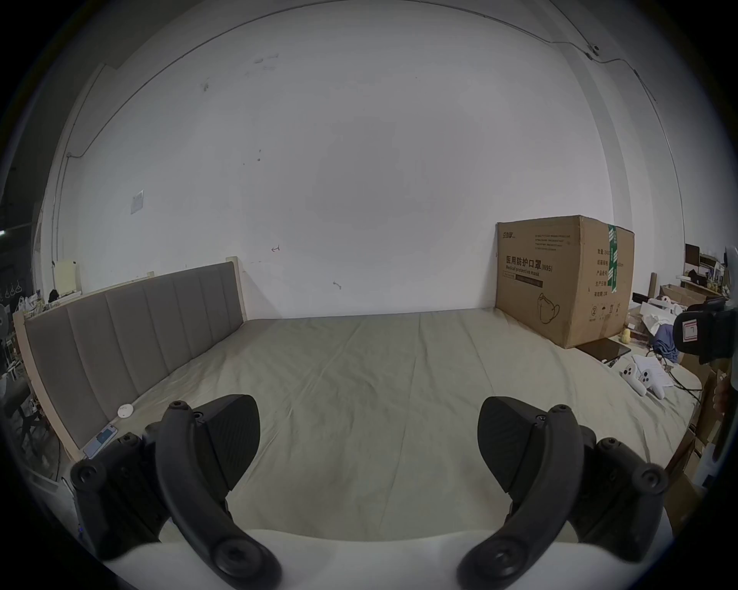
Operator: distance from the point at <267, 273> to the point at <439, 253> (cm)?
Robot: 95.9 cm
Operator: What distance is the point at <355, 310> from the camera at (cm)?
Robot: 119.7 cm
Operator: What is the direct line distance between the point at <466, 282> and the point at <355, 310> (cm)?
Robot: 64.3 cm
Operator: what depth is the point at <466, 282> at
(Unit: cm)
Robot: 115.1 cm
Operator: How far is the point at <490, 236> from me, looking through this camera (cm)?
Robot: 108.5 cm
